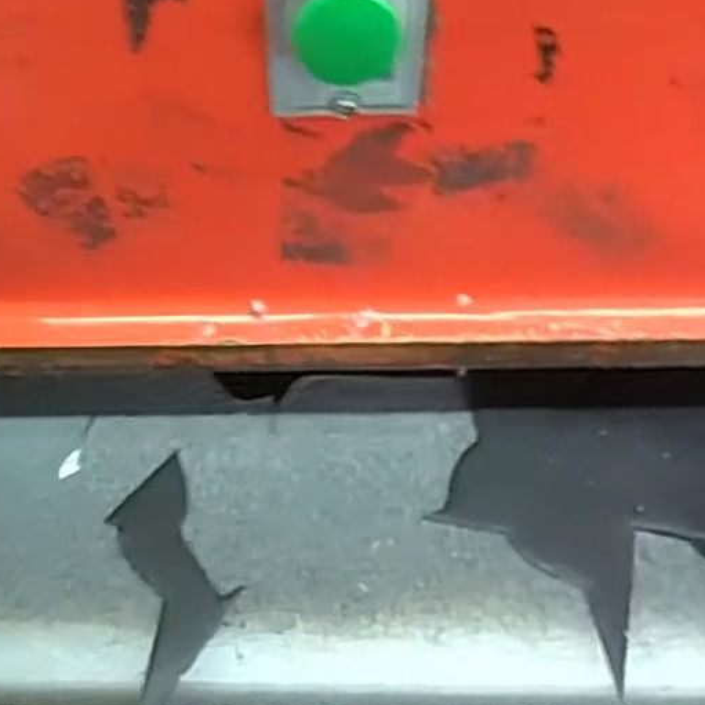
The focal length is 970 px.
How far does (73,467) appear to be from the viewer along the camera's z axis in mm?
524

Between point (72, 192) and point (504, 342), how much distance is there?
8.87 inches

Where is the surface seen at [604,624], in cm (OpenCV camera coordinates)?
(12.2, 13.1, 47.9)

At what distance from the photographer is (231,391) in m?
0.55

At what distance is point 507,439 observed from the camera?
542 mm

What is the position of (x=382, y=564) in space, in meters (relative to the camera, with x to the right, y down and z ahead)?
(0.015, 0.106, 0.491)

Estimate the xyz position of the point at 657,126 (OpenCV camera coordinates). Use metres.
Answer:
(0.132, -0.098, 0.424)

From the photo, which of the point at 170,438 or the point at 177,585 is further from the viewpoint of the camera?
the point at 170,438

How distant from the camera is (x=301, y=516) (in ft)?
1.66

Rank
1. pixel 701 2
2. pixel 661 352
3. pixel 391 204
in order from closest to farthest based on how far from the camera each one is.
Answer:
pixel 701 2 < pixel 391 204 < pixel 661 352

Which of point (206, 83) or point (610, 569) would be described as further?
point (610, 569)

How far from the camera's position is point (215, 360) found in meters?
0.50

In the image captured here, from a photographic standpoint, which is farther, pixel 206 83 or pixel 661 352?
pixel 661 352

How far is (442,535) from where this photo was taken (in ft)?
1.65

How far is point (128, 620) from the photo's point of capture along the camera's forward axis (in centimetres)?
47.4

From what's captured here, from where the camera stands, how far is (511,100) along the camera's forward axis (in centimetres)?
40.9

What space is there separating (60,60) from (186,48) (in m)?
0.05

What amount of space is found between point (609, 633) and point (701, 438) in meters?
0.13

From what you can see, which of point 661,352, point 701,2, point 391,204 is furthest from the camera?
point 661,352

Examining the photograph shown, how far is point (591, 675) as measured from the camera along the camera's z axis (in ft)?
1.52

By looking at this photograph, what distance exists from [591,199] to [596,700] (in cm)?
23.3

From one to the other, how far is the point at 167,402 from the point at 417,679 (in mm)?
202

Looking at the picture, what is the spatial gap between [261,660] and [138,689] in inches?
2.30
